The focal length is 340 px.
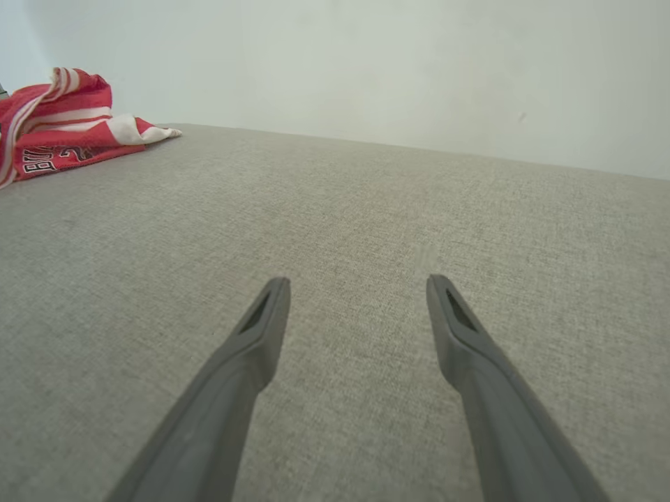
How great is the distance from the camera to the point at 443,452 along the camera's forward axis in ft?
0.29

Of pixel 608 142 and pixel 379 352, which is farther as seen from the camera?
pixel 608 142

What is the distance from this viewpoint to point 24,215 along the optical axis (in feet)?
0.85

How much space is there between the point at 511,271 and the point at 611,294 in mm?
38

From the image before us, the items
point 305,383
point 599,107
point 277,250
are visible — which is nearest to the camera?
point 305,383

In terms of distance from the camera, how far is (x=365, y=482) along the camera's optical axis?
0.09 m

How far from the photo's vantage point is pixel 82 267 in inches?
7.38

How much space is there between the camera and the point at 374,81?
51.7 cm

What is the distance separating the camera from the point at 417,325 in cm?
12.5

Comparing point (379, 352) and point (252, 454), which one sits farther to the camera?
point (379, 352)

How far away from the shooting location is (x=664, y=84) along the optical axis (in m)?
0.34

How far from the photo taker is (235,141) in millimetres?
353

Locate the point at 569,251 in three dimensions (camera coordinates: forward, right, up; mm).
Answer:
(148, 109, 0)

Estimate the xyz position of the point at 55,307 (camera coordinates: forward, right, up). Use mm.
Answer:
(164, -128, -26)

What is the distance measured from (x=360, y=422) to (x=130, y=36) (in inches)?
36.33

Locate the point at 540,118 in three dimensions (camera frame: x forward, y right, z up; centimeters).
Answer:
(42.0, 26.2, 17.0)

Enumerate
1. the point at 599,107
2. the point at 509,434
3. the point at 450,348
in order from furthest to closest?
the point at 599,107
the point at 450,348
the point at 509,434

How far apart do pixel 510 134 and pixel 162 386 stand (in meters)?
0.49

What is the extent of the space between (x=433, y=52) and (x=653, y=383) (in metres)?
0.47

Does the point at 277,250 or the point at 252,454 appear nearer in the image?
the point at 252,454

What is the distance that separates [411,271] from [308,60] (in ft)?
1.69

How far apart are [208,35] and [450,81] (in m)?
0.44

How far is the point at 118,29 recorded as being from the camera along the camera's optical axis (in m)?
0.76
